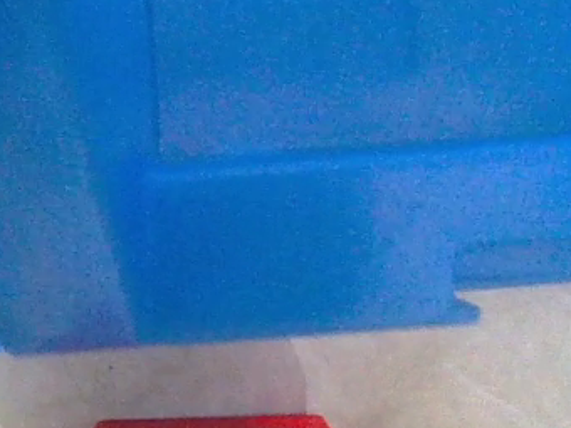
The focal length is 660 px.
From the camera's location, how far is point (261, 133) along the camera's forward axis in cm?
11.2

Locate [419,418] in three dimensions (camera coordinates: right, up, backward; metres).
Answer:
(0.023, -0.035, -0.114)

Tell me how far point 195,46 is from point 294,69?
1.7 centimetres

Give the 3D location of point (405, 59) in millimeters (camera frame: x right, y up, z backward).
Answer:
(19, 25, -115)

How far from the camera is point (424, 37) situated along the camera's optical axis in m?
0.115

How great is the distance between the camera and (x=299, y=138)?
0.113 meters

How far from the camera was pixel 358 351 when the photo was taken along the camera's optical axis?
113 millimetres

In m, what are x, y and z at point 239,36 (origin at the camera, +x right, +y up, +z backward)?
(-0.008, 0.029, -0.111)

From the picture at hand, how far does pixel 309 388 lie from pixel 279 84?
5.1cm

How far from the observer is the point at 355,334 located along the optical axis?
0.113 m

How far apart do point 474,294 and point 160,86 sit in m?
0.063

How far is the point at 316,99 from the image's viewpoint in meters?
0.113

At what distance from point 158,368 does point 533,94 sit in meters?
0.078

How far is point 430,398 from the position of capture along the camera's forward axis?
115 mm

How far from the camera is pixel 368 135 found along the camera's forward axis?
115 millimetres

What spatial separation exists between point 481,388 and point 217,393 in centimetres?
4.5

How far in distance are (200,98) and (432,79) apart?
0.039m

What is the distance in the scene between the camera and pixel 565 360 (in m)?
0.119
